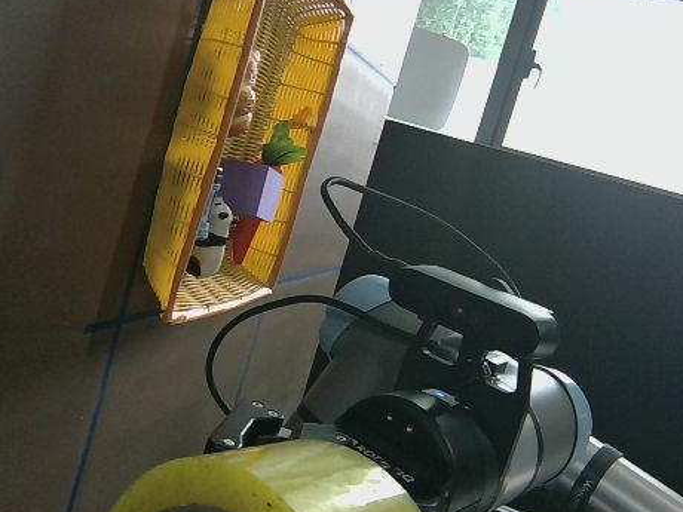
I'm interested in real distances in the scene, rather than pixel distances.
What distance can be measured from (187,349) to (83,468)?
20.4 cm

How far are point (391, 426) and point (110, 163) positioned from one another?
16.76 inches

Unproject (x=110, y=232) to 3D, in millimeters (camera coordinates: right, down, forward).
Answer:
(-223, -23, 673)

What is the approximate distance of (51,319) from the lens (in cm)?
62.9

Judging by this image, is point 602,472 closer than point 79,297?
Yes

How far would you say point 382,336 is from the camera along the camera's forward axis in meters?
0.441

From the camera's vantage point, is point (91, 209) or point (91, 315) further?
point (91, 315)

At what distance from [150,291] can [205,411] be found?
0.333 metres

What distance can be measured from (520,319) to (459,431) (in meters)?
0.060

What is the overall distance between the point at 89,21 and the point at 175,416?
1.855 feet

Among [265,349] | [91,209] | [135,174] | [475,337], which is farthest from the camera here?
[265,349]

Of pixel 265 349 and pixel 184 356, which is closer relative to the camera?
pixel 184 356

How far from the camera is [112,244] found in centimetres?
68.2

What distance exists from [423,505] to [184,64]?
548 millimetres

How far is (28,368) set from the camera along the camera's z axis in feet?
2.039

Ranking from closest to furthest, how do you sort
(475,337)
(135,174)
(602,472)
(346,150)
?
(475,337) < (602,472) < (135,174) < (346,150)

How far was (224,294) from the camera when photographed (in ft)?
2.796

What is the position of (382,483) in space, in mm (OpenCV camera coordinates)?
(12, 66, 201)

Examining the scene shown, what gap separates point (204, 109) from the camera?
69.7 cm

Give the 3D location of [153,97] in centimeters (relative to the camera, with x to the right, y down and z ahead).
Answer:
(-18.2, -15.4, 67.1)

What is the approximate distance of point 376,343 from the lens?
442mm

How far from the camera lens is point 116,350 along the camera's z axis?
2.457ft

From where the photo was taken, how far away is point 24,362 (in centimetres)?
61.2
